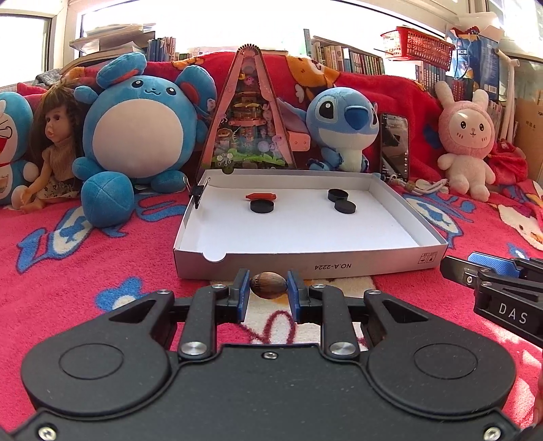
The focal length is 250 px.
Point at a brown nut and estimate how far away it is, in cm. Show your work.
Pixel: (269, 285)
Edges: (268, 271), (268, 299)
Size in the image = 299 - 271 = 28 px
Real size ≈ 1.7 cm
Distance from the camera = focal length * real size / size in the image = 250 * 1.7 / 28 = 15.2 cm
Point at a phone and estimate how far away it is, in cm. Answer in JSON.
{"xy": [394, 149], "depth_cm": 52.1}
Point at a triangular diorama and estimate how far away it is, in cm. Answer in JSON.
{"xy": [249, 119], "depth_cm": 41.0}
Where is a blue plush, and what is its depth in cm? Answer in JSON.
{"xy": [343, 126], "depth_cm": 40.7}
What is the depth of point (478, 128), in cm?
43.1
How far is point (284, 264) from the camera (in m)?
0.226
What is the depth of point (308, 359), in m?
0.056
